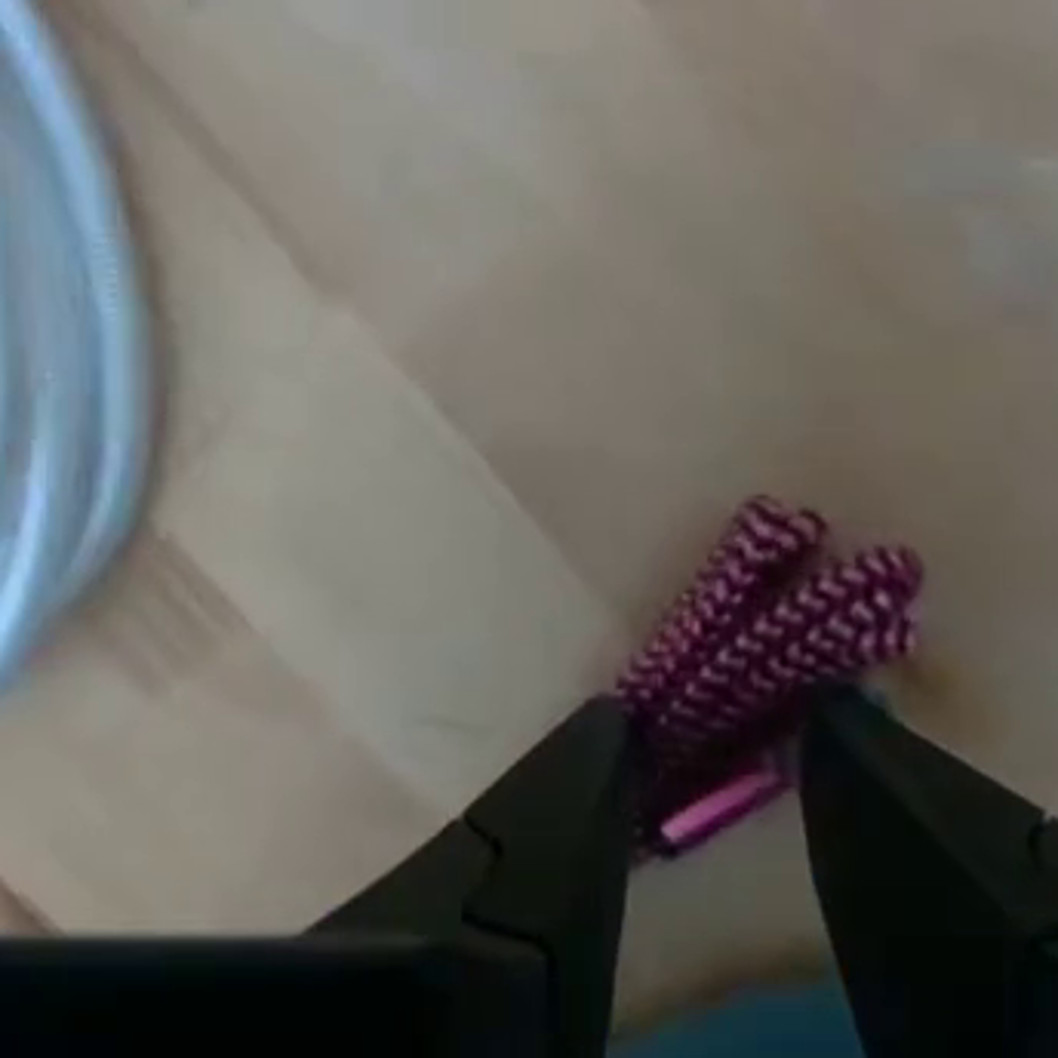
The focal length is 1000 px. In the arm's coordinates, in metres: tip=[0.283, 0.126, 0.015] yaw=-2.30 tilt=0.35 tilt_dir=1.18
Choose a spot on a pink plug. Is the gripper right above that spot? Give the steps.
Pink plug: at (721, 810)
Going straight down, the gripper lands at: (722, 702)
Offset right in the image ≈ 0.001 m
Offset up in the image ≈ -0.014 m
Image right, in the arm's axes = (cos(yaw), sin(yaw)) = (cos(-2.30), sin(-2.30)) = (-0.666, -0.746)
Image up, in the arm's axes = (-sin(yaw), cos(yaw)) = (0.746, -0.666)
Move = offset right × image right + offset up × image up = 0.001 × (-0.666, -0.746) + (-0.014) × (0.746, -0.666) = (-0.011, 0.009) m
New position = tip + move = (0.283, 0.126) + (-0.011, 0.009) = (0.272, 0.135) m
Length of the move = √((-0.011)² + 0.009²) = 0.014 m
Lined up (within 0.02 m)? 0.014 < 0.02, so yes
